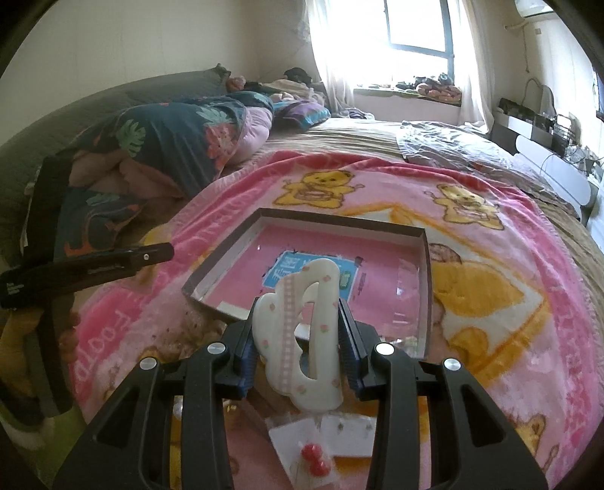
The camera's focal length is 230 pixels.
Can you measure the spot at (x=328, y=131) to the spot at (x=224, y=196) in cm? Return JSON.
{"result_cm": 82.6}

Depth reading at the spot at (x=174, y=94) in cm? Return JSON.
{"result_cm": 121.9}

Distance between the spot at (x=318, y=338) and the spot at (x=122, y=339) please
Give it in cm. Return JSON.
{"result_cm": 33.8}

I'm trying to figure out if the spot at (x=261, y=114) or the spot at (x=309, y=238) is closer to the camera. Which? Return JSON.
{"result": "spot at (x=309, y=238)"}

